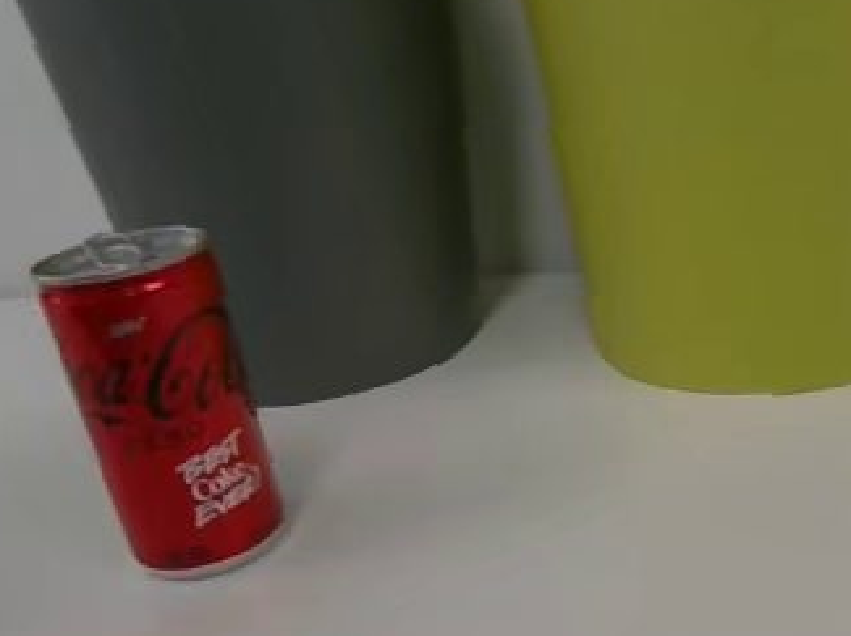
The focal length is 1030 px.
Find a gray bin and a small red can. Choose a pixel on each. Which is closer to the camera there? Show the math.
Gray bin: at (255, 92), depth ≈ 39.4 cm
Small red can: at (163, 404), depth ≈ 30.8 cm
Depths: 30.8 < 39.4
Closer: small red can
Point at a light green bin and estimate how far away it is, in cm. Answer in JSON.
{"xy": [758, 27], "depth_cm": 33.9}
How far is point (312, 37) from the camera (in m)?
0.391
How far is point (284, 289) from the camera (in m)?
0.436
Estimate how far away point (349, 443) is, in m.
0.421
